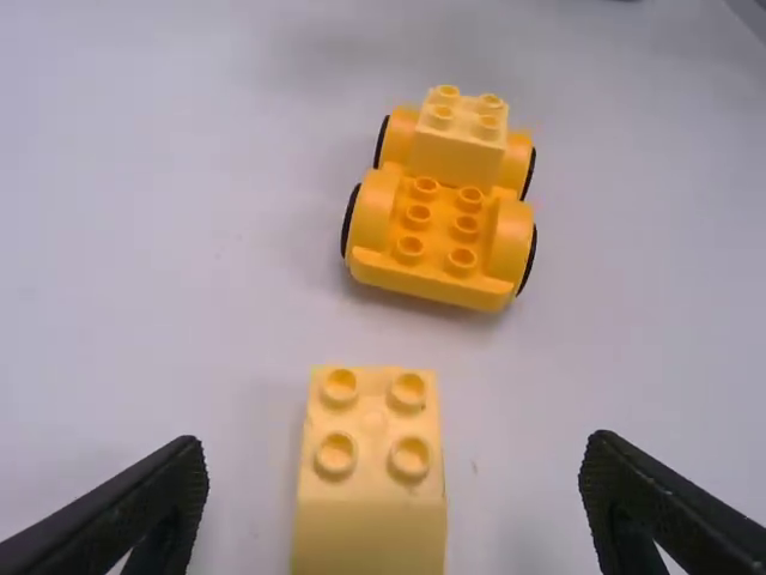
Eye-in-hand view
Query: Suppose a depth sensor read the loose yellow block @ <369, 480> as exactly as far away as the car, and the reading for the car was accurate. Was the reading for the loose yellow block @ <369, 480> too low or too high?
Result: too high
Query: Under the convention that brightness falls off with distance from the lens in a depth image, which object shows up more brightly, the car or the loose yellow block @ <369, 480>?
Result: the loose yellow block
